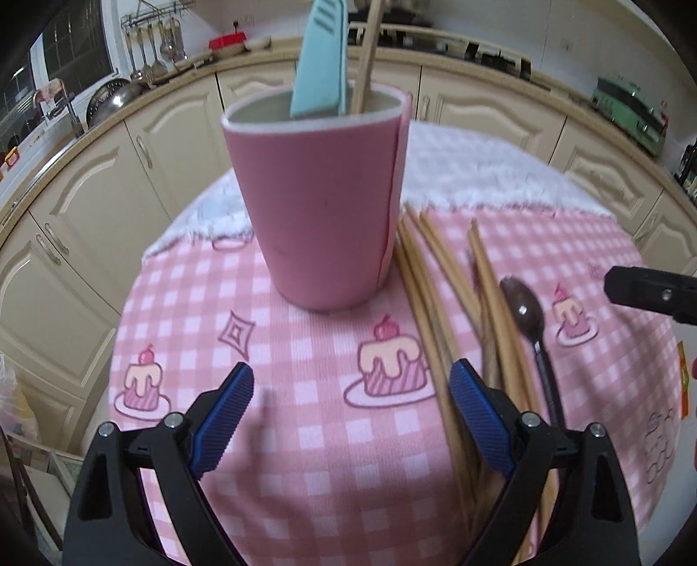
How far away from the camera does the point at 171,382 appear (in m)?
0.129

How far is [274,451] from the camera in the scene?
11.2 cm

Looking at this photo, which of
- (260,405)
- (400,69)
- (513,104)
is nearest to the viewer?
(260,405)

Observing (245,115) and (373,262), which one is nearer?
(245,115)

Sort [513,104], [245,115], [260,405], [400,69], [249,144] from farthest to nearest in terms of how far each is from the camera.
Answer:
1. [400,69]
2. [513,104]
3. [260,405]
4. [245,115]
5. [249,144]

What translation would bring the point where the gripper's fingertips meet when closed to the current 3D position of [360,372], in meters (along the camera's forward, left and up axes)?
(0.006, -0.005, -0.008)

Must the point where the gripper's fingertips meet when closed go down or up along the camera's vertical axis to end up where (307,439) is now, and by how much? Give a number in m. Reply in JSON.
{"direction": "down", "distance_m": 0.038}

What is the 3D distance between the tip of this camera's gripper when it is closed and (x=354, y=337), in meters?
0.020

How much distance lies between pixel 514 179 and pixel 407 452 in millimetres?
285

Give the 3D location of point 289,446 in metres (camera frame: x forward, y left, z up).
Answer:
(0.114, 0.030, -0.076)

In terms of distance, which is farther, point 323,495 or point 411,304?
point 411,304

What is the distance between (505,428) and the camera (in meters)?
0.066

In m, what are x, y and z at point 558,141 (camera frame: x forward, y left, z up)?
(0.463, -0.547, 0.397)

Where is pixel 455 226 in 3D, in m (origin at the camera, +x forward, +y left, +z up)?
(0.198, -0.082, 0.052)

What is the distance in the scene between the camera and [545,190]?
234mm

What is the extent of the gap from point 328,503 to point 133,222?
105.1 cm

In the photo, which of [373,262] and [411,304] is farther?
[411,304]

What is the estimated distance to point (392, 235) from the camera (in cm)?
13.8

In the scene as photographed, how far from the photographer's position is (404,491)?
0.101 m

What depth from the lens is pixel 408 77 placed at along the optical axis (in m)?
0.538

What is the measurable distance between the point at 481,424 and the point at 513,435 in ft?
0.058

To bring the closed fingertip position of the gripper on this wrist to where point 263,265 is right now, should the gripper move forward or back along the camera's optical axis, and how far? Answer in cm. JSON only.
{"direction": "forward", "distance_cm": 4.6}

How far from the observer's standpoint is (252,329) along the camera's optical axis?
0.150 m

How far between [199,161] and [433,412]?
1.181 m

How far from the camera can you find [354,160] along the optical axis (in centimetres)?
8.2

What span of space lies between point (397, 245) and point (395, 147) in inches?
3.86

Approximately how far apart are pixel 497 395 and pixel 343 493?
0.274 ft
